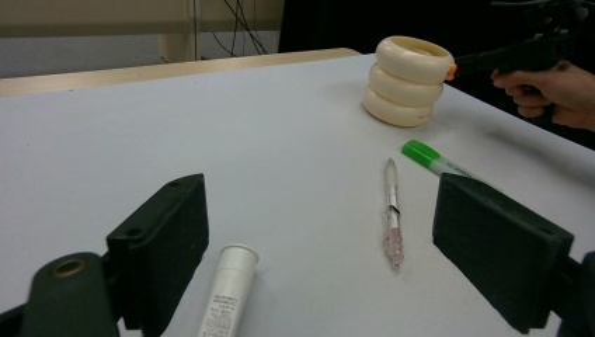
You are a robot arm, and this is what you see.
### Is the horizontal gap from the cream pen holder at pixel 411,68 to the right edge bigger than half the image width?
no

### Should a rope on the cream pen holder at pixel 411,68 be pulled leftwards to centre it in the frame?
yes

